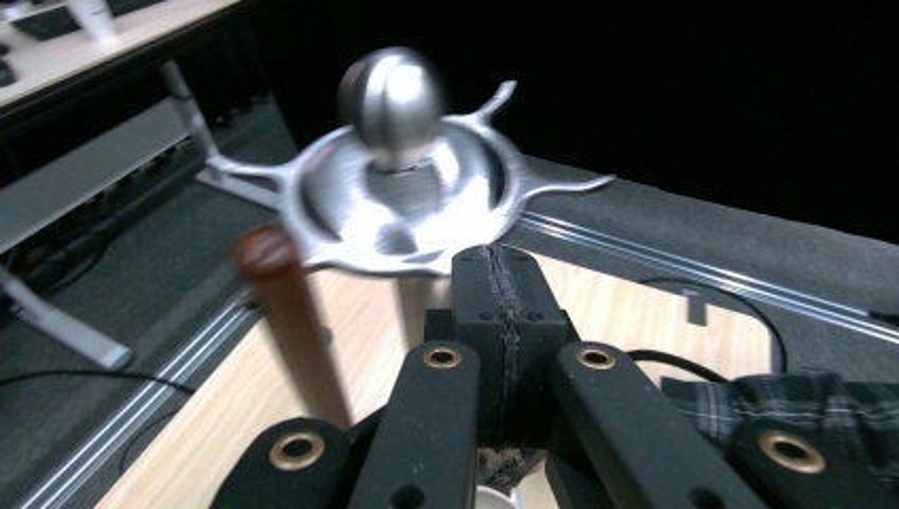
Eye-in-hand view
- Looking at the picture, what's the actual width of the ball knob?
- 0.027 meters
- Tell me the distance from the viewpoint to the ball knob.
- 0.127 meters
